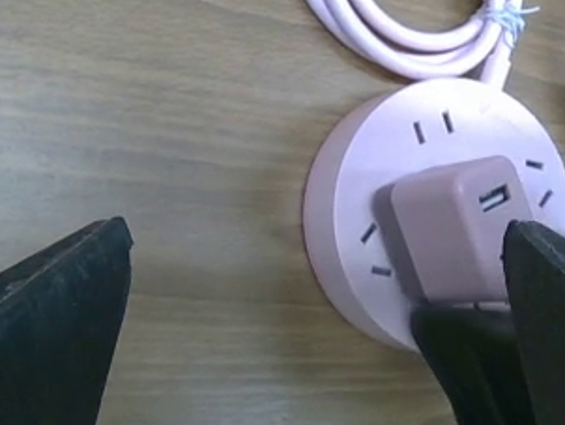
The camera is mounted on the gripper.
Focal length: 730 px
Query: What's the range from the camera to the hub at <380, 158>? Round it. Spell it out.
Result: Twenty-five centimetres
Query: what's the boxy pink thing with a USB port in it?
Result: a USB charger
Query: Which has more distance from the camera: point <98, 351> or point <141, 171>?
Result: Point <141, 171>
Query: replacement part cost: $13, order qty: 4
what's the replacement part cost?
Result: $13
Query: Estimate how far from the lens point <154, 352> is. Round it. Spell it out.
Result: Twenty-five centimetres
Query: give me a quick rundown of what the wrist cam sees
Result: A round pale pink power strip sits on a wood-grain surface, with a pink USB charger block on top of it and its cable coiled and tied nearby. Dark gripper fingers show at the lower left and lower right edges.
